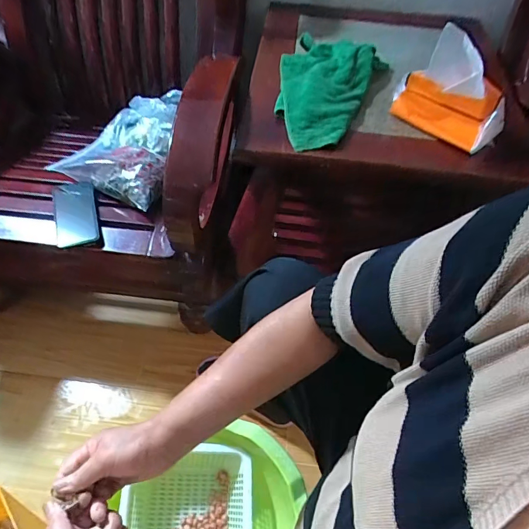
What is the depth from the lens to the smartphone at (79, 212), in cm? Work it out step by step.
Edge pixels: (70, 183), (79, 246)
Physical span across the line of sight ≈ 12.5 cm
Span in the image = √((79 − 70)² + (246 − 183)²) = 64 px
Focal length ≈ 400 px
Distance from the camera = focal length × physical span ÷ span in the image = 400 × 12.5 ÷ 64 = 78.1 cm
